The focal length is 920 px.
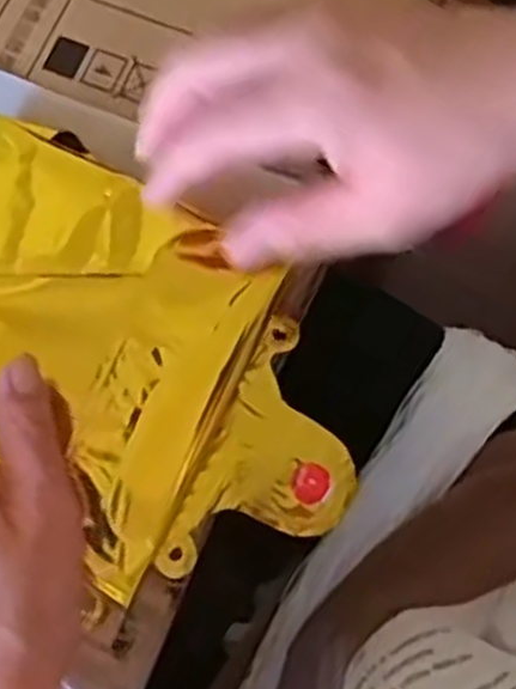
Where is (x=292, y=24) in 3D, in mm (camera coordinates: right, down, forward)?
(11, -100, 281)

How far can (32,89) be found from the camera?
0.38 meters

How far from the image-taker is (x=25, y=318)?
342 millimetres

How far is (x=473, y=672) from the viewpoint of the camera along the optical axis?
1.153 ft

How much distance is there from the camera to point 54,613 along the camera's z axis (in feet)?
0.92

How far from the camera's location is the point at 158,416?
1.137 ft

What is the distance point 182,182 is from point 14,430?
0.10 meters

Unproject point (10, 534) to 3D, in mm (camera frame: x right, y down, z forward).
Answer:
(-77, 58, 282)

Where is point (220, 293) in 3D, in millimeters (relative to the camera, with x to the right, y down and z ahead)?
(-15, -20, 350)

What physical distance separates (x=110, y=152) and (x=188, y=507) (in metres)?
0.15

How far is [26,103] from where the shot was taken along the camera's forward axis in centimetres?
38.2

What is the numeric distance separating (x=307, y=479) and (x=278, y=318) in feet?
0.21

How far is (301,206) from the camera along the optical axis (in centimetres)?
30.6

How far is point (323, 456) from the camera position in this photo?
356 millimetres

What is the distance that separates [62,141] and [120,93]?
0.04m

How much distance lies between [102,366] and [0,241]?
65 millimetres

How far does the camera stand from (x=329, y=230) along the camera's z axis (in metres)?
0.31

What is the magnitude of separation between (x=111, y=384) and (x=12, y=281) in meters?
0.06
